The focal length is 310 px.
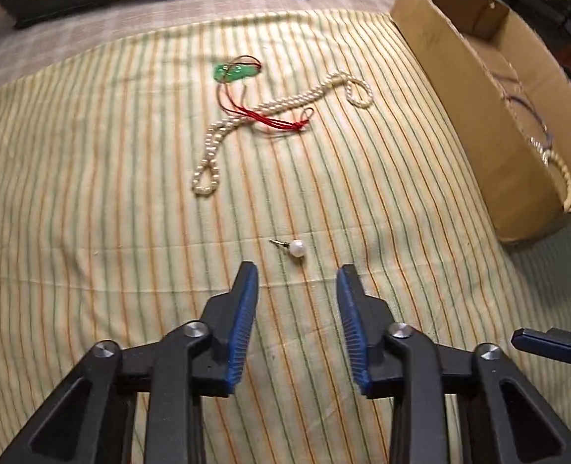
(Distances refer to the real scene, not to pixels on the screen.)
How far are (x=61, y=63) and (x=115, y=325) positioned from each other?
21.3 cm

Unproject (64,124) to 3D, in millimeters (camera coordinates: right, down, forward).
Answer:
(-152, -67, 158)

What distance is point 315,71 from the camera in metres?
0.200

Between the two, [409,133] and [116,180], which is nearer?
[116,180]

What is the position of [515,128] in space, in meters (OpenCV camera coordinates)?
(0.134, -0.056, 0.133)

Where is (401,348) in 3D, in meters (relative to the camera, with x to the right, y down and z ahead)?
(0.030, 0.032, 0.073)

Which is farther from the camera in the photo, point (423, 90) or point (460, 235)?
point (423, 90)

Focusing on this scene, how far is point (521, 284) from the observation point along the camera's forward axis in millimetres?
165

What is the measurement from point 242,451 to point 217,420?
0.021 metres

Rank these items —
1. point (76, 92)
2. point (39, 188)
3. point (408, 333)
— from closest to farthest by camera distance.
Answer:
point (408, 333)
point (39, 188)
point (76, 92)

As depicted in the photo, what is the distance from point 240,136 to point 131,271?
9.9cm

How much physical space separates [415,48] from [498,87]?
111 millimetres

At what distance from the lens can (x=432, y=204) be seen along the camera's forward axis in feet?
0.573

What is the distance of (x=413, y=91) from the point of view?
0.207m

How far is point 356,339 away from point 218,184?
4.42 inches

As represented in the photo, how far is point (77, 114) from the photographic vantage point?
0.530 ft

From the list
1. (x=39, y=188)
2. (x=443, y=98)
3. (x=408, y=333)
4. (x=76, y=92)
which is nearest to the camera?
(x=408, y=333)

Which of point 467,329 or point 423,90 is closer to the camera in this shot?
point 467,329

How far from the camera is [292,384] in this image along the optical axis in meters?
0.134

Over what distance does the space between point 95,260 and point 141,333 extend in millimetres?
45

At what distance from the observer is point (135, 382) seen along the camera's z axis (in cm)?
6.8

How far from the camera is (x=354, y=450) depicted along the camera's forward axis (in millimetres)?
125

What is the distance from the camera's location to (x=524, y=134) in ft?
0.420
